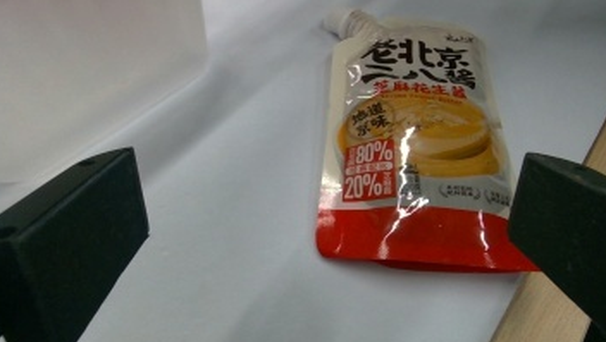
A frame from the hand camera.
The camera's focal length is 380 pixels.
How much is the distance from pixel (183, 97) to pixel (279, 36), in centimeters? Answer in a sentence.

In the real scene, pixel (183, 97) and pixel (279, 36) are separated by 7.5 cm, point to point.

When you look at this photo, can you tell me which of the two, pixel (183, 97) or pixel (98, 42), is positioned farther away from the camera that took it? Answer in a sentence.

Out of pixel (183, 97) and pixel (98, 42), the one further from the camera is pixel (183, 97).

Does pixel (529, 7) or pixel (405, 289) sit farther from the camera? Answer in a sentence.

Depth comparison of pixel (529, 7) and pixel (405, 289): the farther is pixel (529, 7).

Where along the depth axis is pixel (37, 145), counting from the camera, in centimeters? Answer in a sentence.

Measured from the camera, pixel (37, 145) is 16.7 cm away.

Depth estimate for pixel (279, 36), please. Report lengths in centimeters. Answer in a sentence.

Along the camera's viewing axis, pixel (279, 36) is 24.1 cm out.

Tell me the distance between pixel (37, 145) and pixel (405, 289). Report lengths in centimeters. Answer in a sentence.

As the crow flies, pixel (37, 145) to pixel (405, 289) is 17.3 cm.

